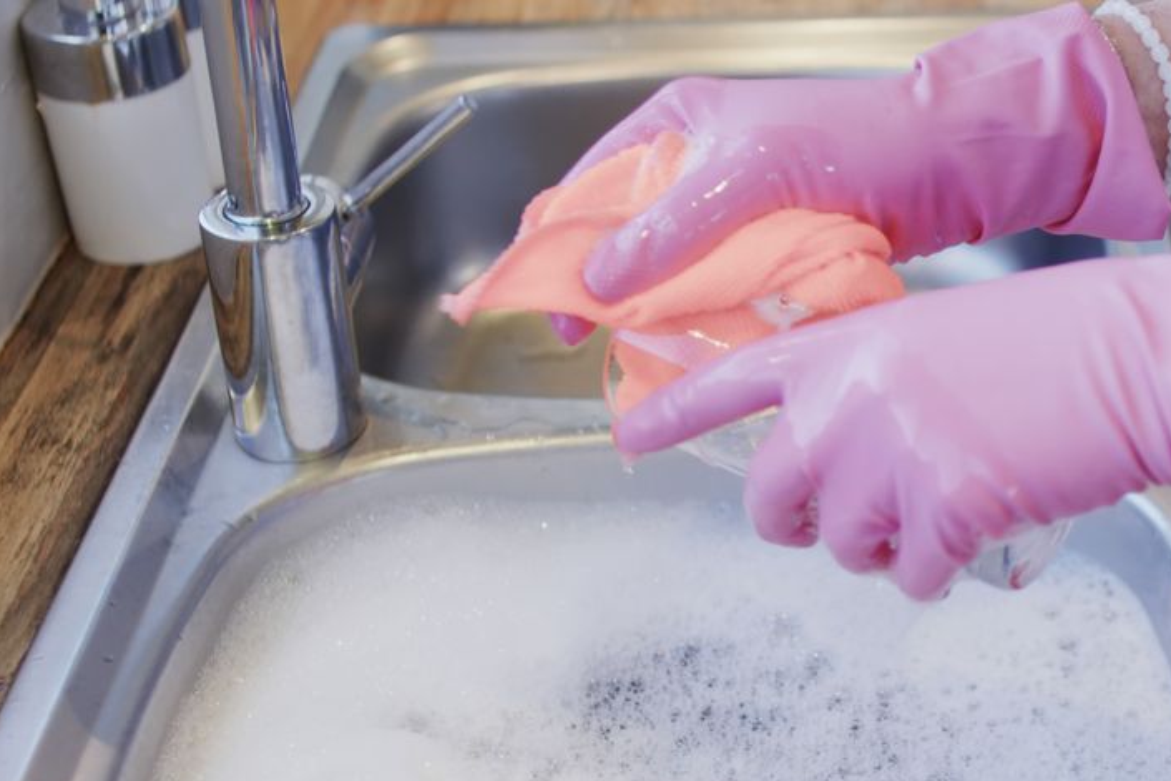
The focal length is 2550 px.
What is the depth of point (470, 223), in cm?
122.8
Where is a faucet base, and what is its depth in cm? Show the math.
Position in the image: (284, 323)
Edge pixels: (303, 180), (303, 459)
Size in the image = 459 - 180 = 279 px
Real size ≈ 10.4 cm
Distance from the camera = focal length × real size / size in the image = 2550 × 10.4 / 279 = 95.1 cm
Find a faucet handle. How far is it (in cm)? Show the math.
Position in the image: (409, 157)
Edge pixels: (342, 211), (474, 98)
Size in the image = √((474 - 342)² + (211 - 98)²) = 174 px
Real size ≈ 6.7 cm
Distance from the camera = focal length × real size / size in the image = 2550 × 6.7 / 174 = 98.2 cm
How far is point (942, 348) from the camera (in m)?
0.77
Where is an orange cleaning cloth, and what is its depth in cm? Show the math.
Position in the image: (693, 294)
Edge pixels: (445, 298), (899, 276)
Size in the image = √((899 - 445)² + (298 - 276)²) = 455 px
Real size ≈ 14.9 cm
Distance from the camera = focal length × real size / size in the image = 2550 × 14.9 / 455 = 83.5 cm
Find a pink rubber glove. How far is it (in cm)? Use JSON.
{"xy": [1148, 391], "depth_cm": 76.6}
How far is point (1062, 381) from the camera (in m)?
0.77
